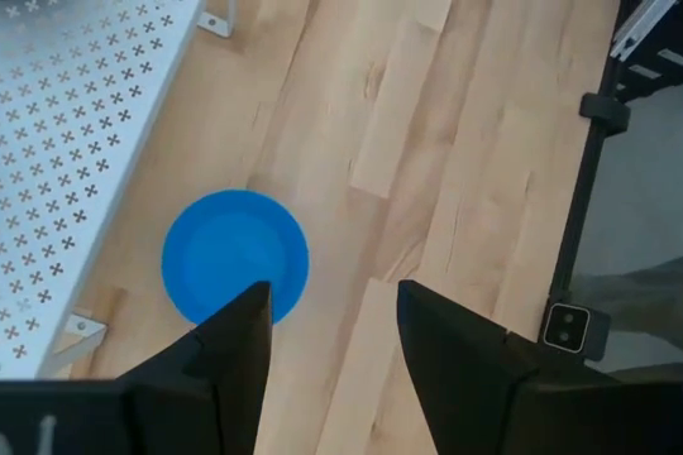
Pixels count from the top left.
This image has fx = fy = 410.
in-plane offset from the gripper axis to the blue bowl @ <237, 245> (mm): 70 left, 86 down
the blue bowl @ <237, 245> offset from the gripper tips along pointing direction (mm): 254
